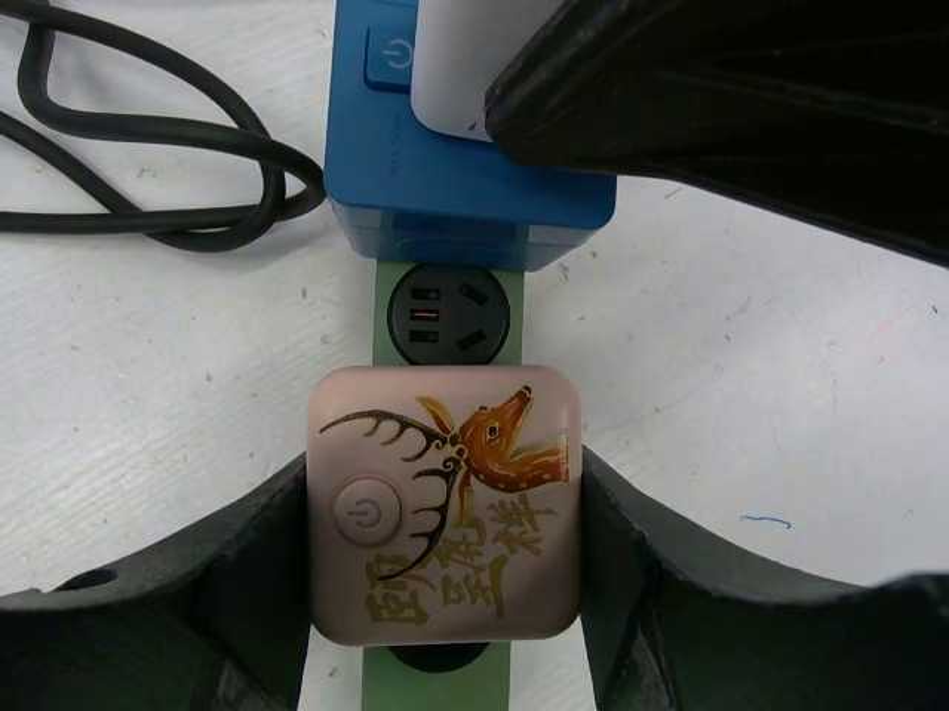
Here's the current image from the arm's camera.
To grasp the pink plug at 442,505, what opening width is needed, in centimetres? The width across the pink plug at 442,505 works out to 5.5 centimetres.
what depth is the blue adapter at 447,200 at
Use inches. The z-distance from the camera to the blue adapter at 447,200 is 4.5 inches.
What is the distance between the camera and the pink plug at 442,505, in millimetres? Looking through the camera, the pink plug at 442,505 is about 116 millimetres away.
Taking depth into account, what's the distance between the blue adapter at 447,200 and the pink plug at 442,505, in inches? A string stretched from the blue adapter at 447,200 to the pink plug at 442,505 would measure 2.4 inches.
